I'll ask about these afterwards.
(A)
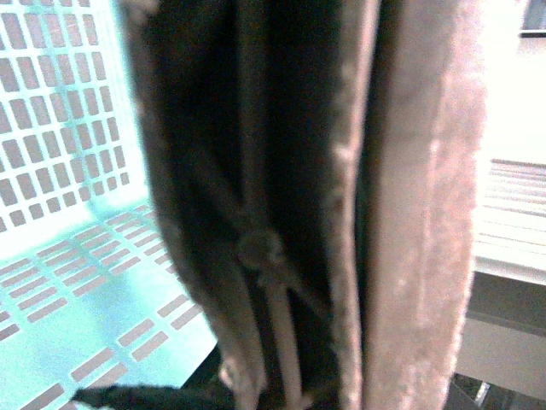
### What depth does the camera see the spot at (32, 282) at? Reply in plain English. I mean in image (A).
9 inches.

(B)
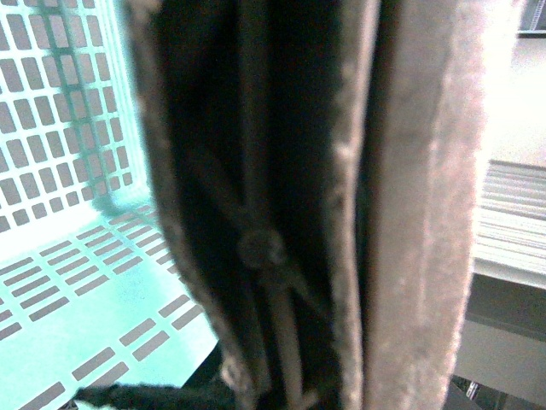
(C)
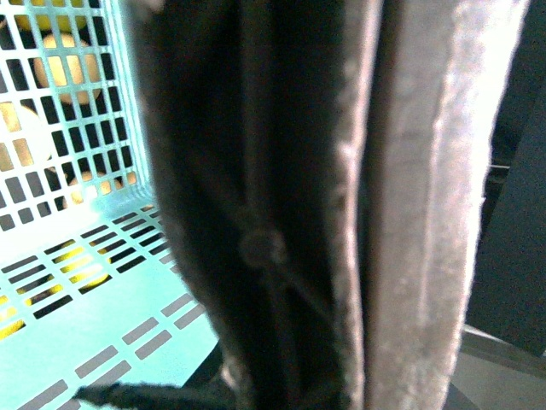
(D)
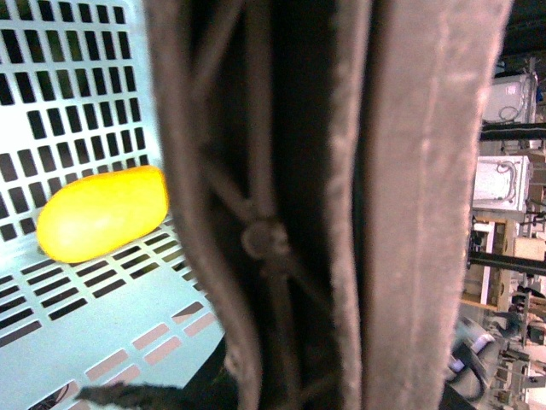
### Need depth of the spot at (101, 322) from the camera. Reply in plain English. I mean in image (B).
The depth is 9 inches.

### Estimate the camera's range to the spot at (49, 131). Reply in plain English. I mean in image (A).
Somewhere near 10 inches.

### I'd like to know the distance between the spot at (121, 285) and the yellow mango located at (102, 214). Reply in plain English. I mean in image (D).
Close to 2 inches.

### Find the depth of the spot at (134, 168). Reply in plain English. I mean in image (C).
13 inches, roughly.

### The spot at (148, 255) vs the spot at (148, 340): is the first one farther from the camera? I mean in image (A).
Yes.

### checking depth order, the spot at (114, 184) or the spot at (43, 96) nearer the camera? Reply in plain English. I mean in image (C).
The spot at (43, 96) is closer.

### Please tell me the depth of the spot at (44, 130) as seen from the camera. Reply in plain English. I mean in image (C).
It's roughly 10 inches from the lens.

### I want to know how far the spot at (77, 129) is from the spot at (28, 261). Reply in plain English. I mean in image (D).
~4 inches

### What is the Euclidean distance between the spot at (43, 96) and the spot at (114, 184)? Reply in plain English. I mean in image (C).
Somewhere around 4 inches.

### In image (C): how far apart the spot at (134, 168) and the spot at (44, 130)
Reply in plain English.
It comes to 3 inches.

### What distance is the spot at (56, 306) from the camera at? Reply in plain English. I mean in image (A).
It's 9 inches away.

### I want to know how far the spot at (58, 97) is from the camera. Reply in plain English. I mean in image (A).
10 inches, roughly.

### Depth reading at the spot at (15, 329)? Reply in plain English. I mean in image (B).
Maybe 9 inches.

